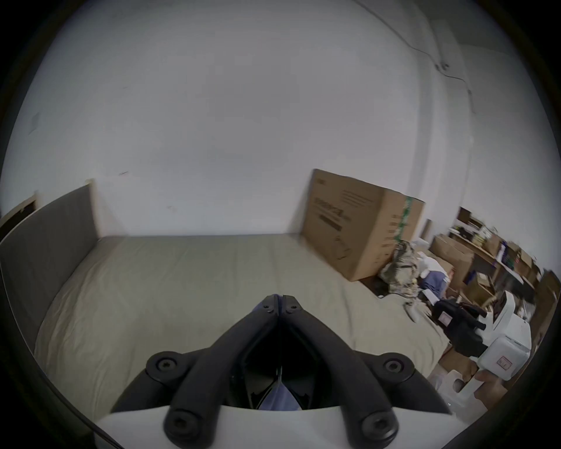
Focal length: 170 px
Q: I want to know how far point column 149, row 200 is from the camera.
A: Roughly 61.1 cm from the viewpoint.
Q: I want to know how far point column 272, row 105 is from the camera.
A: Roughly 57.6 cm from the viewpoint.
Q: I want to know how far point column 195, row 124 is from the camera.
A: Roughly 53.9 cm from the viewpoint.
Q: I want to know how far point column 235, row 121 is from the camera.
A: Roughly 57.5 cm from the viewpoint.
